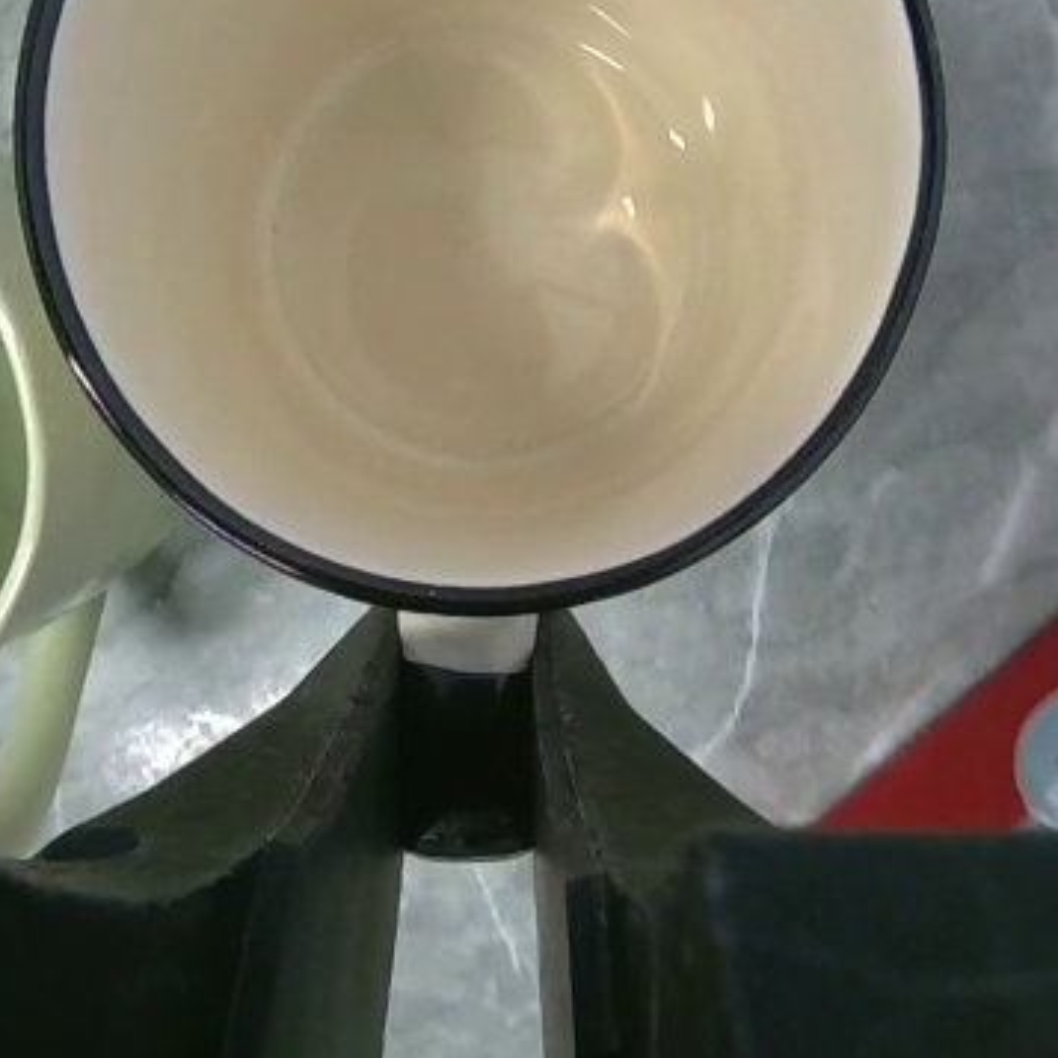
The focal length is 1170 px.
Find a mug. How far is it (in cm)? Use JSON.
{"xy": [478, 161], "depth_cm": 13.9}
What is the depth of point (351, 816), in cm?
8.1
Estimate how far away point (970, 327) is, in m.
0.223
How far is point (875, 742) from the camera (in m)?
0.241
